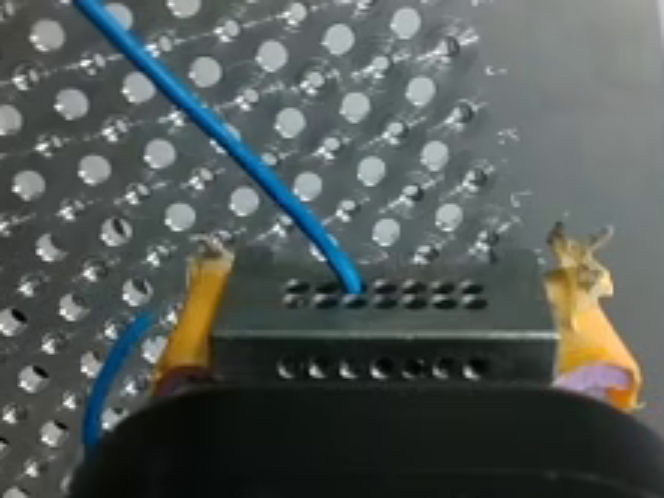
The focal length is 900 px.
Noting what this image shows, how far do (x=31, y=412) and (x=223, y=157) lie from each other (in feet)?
0.358

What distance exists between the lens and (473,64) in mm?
292

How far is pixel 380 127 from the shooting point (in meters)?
0.297

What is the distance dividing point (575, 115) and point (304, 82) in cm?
9.0

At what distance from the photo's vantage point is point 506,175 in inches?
11.91

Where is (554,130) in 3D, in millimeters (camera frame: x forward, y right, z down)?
(298, 74, -40)

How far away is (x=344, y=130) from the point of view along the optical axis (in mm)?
298

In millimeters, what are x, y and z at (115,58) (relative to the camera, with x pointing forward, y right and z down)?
(287, -67, -59)

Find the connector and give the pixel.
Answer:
[389,325]

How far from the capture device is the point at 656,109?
298mm

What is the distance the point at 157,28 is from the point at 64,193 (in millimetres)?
61

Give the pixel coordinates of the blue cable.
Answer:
(169, 94)

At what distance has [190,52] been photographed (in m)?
0.291

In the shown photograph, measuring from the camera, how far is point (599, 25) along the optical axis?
28.9cm

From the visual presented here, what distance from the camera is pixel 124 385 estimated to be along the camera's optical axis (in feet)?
1.047
